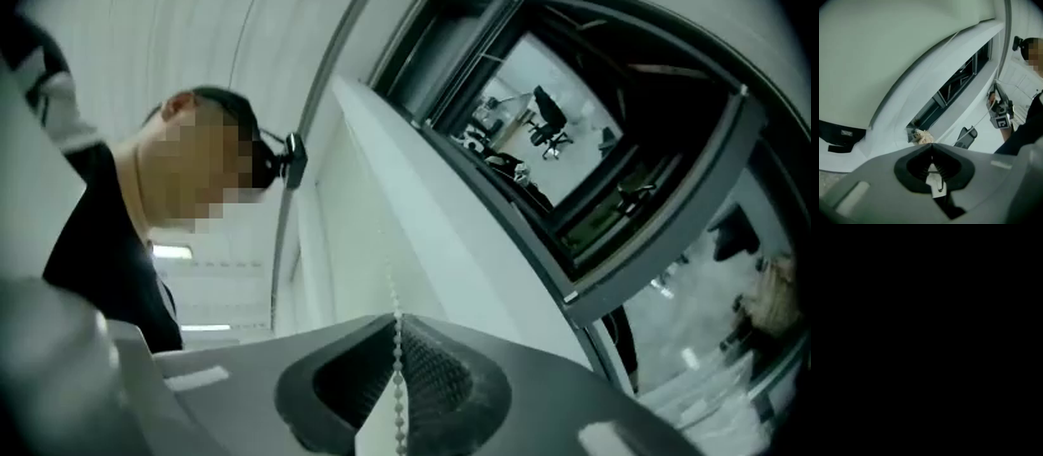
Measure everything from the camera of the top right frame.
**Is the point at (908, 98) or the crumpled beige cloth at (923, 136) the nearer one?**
the point at (908, 98)

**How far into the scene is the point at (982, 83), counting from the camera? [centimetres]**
82.5 cm

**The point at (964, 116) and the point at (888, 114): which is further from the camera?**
the point at (964, 116)

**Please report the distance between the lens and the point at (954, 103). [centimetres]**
94.3 cm

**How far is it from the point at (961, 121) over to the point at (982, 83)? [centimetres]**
78.0 cm

